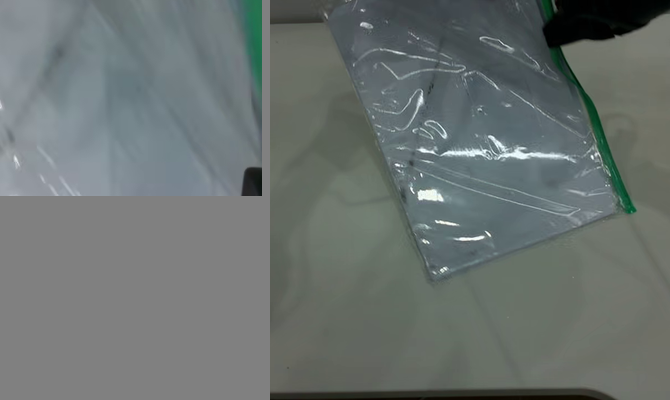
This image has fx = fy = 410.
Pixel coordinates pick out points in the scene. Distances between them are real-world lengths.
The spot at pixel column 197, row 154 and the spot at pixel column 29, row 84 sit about 14.7 cm from each other.
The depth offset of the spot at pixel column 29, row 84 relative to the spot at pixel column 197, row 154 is 4.8 cm.
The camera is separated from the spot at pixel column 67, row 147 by 30.5 cm.
